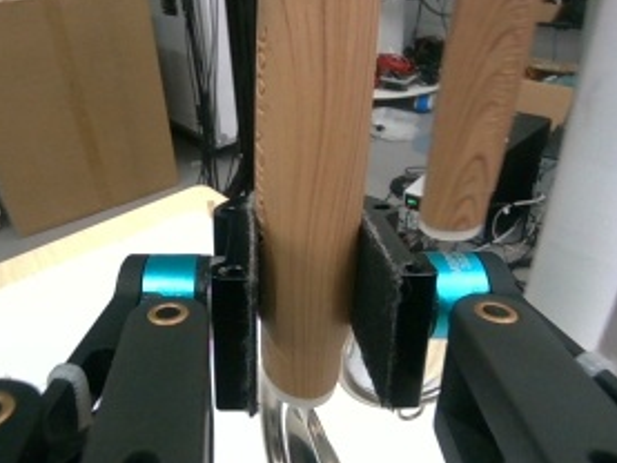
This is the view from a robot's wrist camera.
[request] Which is at a greater distance from the camera, the spot at pixel (132, 208) or the spot at pixel (406, 337)?
[reply] The spot at pixel (132, 208).
[request] Identify the one closer to the camera: the spot at pixel (424, 90) or the spot at pixel (41, 87).
[reply] The spot at pixel (41, 87).
[request] What's the depth of the spot at pixel (21, 208) in this frame, in m?
[reply] About 1.81 m.
[request] Need depth of the spot at pixel (59, 72) from the camera. Give it in m.
[reply] About 1.69 m.
[request] How far are the spot at pixel (59, 72) and the spot at pixel (21, 208) from each other, in m?
[reply] About 0.56 m.
[request] Quick one: depth of the spot at pixel (5, 58), in m?
[reply] About 1.56 m.
